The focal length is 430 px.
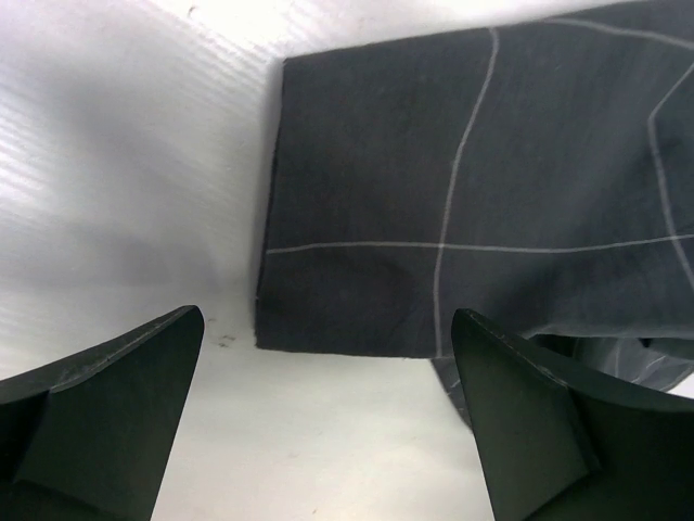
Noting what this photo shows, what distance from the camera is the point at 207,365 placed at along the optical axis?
175 mm

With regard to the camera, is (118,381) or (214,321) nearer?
(118,381)

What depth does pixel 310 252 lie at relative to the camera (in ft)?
0.538

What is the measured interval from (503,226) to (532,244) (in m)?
0.015

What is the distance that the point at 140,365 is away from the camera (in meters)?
0.104

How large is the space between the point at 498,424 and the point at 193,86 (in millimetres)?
128

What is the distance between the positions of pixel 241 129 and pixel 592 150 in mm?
148

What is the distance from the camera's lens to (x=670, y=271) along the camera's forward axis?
168 millimetres

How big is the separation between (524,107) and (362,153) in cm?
7.1

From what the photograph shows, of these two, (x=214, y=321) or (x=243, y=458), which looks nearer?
(x=214, y=321)

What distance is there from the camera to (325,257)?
16.8 cm

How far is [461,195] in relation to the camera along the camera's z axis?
0.179m

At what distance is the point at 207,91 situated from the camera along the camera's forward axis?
0.424 feet

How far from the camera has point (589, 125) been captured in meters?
0.177

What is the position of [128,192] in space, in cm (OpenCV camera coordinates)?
(-6.8, -2.4, 13.4)

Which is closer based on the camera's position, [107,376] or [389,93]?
[107,376]

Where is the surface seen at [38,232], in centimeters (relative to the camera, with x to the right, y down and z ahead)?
(-9.5, -1.1, 13.0)

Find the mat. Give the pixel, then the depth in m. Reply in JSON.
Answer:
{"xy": [369, 206], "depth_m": 0.165}
